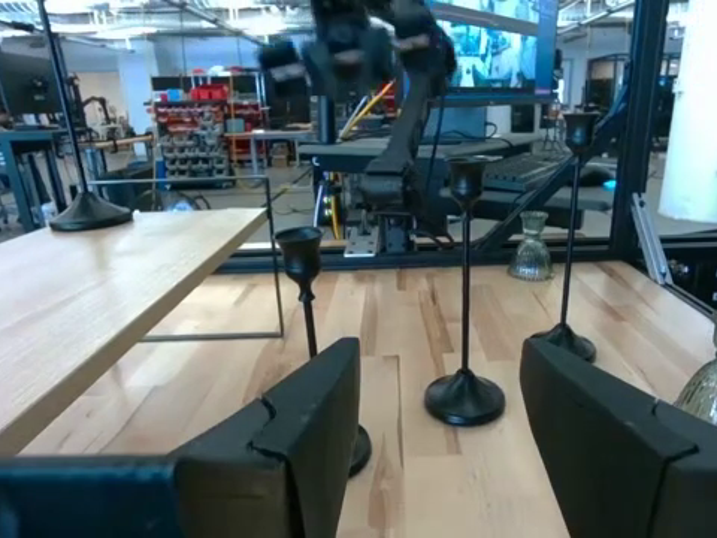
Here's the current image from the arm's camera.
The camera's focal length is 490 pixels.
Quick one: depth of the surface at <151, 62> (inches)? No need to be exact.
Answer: roughly 132 inches
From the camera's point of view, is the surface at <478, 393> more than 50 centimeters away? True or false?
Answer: false
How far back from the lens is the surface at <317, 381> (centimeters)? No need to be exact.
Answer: roughly 8 centimeters
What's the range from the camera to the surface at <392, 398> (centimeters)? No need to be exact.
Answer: roughly 43 centimeters
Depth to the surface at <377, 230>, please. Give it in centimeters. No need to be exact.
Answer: roughly 77 centimeters
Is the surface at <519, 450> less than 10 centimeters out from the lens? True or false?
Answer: false
